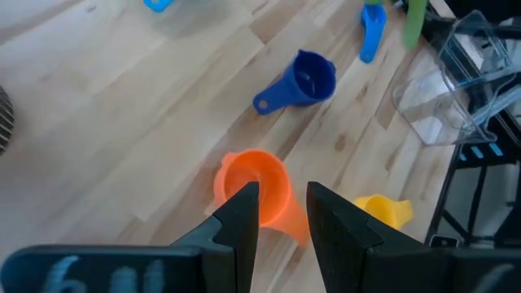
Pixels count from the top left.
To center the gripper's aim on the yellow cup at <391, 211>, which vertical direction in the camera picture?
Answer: down
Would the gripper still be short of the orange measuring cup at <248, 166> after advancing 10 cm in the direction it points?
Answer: yes
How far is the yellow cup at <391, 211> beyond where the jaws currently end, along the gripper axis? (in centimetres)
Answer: approximately 25.3 cm
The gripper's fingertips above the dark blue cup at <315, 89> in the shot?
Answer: no
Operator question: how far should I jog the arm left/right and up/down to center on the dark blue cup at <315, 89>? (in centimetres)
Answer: right 7.2 cm and up 0.2 cm
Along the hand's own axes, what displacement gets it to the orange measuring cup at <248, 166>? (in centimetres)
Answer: left 2.8 cm, down 7.8 cm and forward 20.5 cm
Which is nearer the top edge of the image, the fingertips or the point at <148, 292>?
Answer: the fingertips
